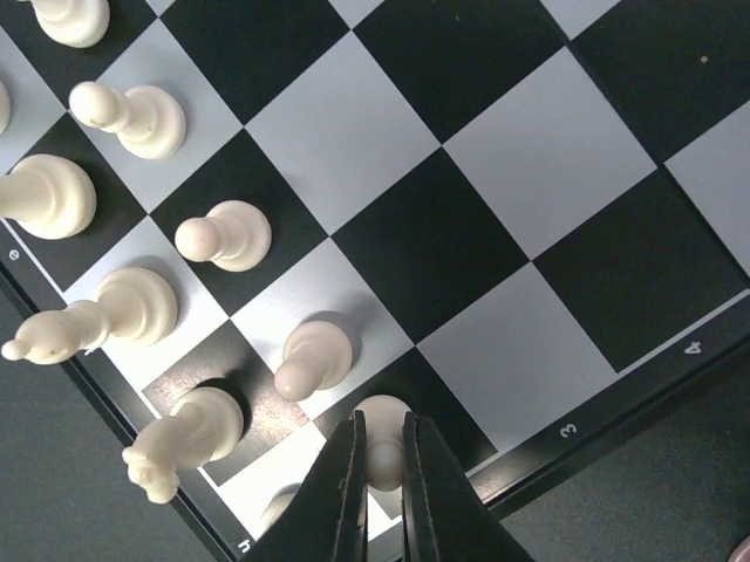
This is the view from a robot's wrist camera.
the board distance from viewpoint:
98 mm
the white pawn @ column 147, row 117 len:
23 mm
